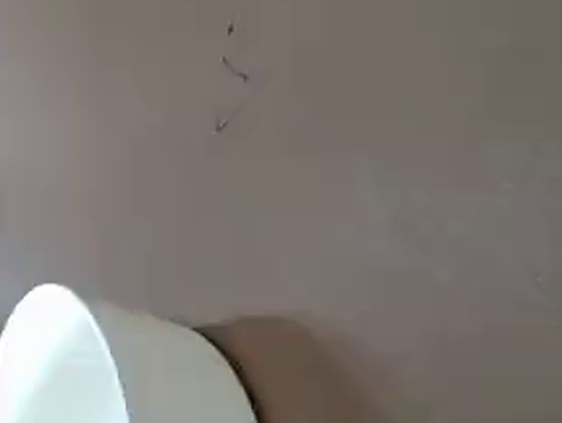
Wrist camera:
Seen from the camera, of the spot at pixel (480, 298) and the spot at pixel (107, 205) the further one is the spot at pixel (107, 205).
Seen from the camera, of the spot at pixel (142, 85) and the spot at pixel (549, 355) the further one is the spot at pixel (142, 85).
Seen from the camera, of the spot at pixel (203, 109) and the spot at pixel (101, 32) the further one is the spot at pixel (101, 32).
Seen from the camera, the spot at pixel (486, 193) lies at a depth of 15.4 centimetres.
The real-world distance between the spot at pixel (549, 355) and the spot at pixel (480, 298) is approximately 1.8 centimetres.
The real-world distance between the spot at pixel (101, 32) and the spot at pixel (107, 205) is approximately 7.4 centimetres.
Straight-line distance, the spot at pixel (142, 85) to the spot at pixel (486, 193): 15.8 centimetres.
